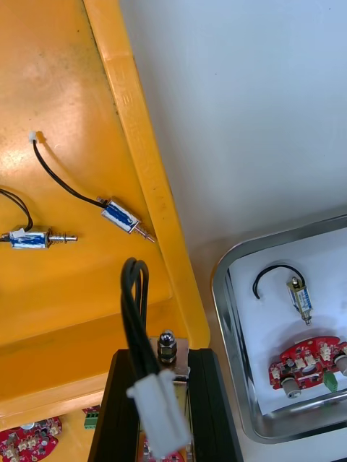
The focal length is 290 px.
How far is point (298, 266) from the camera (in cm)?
27.5
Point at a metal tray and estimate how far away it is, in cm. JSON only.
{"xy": [310, 417], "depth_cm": 32.0}
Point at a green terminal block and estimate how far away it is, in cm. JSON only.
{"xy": [329, 380], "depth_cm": 31.1}
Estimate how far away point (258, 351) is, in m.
0.305
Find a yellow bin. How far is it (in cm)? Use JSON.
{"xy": [61, 325], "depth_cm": 27.4}
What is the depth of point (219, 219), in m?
0.255
